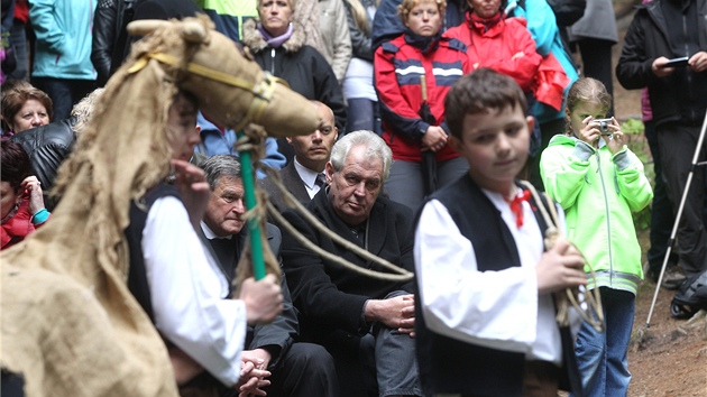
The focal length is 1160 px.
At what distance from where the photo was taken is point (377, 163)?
19.5 ft

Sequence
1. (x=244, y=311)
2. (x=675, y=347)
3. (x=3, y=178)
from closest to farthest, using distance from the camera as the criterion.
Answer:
(x=244, y=311), (x=3, y=178), (x=675, y=347)

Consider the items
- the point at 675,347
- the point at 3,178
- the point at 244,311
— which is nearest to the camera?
the point at 244,311

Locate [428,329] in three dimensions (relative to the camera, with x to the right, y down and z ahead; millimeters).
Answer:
(241, 422, 3754)

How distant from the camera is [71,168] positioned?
3398mm

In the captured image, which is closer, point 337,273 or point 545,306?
point 545,306

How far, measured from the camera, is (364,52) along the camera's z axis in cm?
857

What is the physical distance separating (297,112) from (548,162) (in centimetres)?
268

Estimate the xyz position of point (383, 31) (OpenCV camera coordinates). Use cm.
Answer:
(20, -112, 783)

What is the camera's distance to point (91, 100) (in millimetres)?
6234

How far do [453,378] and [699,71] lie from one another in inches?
195

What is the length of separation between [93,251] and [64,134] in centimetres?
333

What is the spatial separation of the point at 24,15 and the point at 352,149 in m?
3.54

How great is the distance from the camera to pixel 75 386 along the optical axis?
320 centimetres

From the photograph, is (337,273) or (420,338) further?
(337,273)

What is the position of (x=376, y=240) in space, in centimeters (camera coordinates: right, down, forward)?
(12, 21, 588)

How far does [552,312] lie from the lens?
3822 mm

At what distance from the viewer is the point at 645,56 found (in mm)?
8352

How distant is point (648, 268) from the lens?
900cm

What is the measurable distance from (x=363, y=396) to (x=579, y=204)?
1.47 meters

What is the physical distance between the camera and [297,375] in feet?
17.9

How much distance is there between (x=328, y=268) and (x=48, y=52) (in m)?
3.54

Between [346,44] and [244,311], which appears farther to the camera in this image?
[346,44]
